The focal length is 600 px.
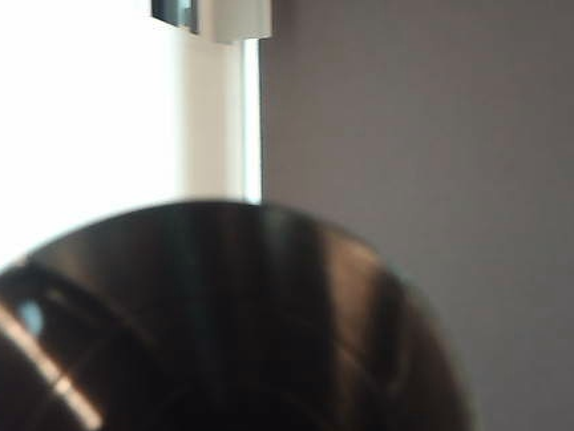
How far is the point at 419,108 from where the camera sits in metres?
0.502

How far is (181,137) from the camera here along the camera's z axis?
0.504 meters

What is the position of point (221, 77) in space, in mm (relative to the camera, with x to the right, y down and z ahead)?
(-61, -128, 558)

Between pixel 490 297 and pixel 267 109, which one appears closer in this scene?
pixel 490 297

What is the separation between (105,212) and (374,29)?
0.271 metres

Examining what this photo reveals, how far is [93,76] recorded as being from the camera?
416 mm

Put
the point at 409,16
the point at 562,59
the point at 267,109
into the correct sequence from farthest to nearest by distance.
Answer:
the point at 267,109 > the point at 409,16 > the point at 562,59

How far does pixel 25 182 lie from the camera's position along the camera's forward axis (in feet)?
1.207

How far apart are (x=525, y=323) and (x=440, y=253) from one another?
8.4cm

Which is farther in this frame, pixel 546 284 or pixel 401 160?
pixel 401 160

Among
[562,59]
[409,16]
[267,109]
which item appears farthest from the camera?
[267,109]

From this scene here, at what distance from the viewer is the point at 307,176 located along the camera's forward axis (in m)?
0.549

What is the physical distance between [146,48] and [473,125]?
26.6cm

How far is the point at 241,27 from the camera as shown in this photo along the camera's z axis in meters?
0.539

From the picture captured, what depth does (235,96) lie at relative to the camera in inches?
22.94

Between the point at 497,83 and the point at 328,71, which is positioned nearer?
the point at 497,83

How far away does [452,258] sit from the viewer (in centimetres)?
49.5

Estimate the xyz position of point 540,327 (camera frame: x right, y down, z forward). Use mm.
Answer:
(197, 87, 470)

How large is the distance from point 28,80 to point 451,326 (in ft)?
1.185

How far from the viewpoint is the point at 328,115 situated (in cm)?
53.7

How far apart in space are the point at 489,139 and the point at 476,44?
0.078 metres

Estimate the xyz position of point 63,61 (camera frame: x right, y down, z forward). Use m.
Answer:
(-0.144, -0.099, 0.392)

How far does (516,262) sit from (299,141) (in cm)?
21.4
